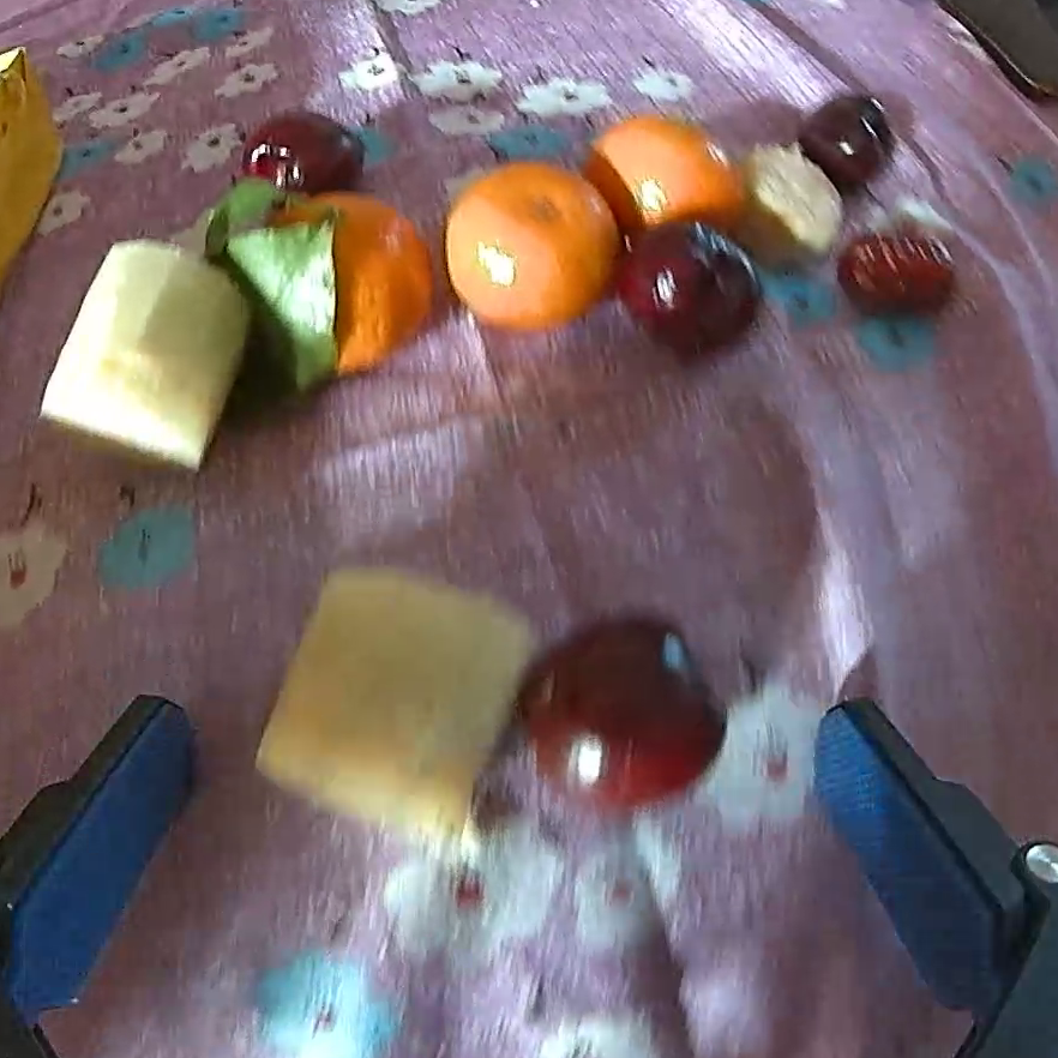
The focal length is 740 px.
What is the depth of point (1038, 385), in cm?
14.3
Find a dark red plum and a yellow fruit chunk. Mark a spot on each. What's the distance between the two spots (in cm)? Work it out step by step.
Dark red plum: pixel (620, 715), depth ≈ 9.2 cm
Yellow fruit chunk: pixel (392, 691), depth ≈ 8.8 cm
Gap across the image ≈ 2.9 cm
Depth gap = 9.2 - 8.8 = 0.4 cm
Distance = √(gap across the image² + depth gap²) = √(2.9² + 0.4²) = 2.9 cm
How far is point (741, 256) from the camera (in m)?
0.132
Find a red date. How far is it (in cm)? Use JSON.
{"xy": [896, 268], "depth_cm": 14.5}
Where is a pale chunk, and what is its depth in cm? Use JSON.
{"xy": [146, 355], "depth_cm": 10.6}
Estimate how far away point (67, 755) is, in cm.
10.4
